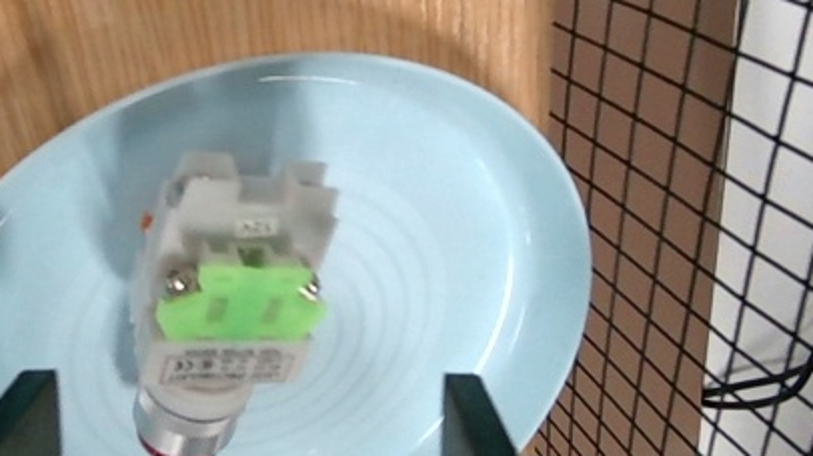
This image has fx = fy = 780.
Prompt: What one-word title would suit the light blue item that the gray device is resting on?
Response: Plate

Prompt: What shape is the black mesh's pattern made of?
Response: The black mesh forms a grid of four-sided openings.

Prompt: I'd like to know the vertical offset, gripper frame, from my fingers' line to the spot seen at (235, 297). Roughly is fine. Tell me briefly.
Response: Target offset 3 cm up.

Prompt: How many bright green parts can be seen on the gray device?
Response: There is one bright green part on the device.

